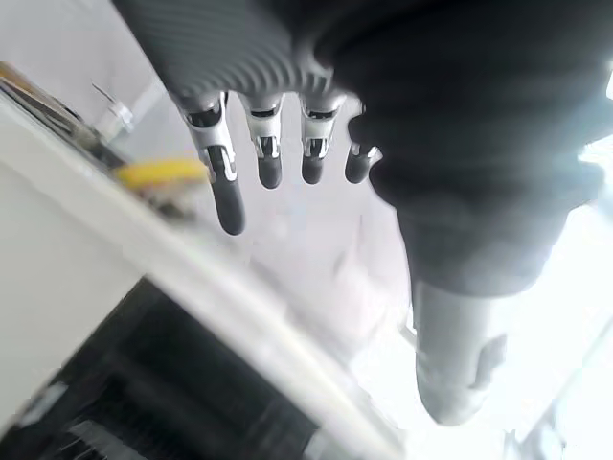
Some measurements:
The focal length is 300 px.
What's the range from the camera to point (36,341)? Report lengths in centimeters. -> About 35.3 centimeters
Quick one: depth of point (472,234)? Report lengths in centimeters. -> About 5.8 centimeters
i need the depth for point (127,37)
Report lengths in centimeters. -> About 80.1 centimeters
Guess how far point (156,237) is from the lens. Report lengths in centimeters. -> About 33.4 centimeters
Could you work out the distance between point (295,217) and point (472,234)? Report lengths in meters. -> About 0.891 meters
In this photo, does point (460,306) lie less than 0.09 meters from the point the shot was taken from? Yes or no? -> Yes
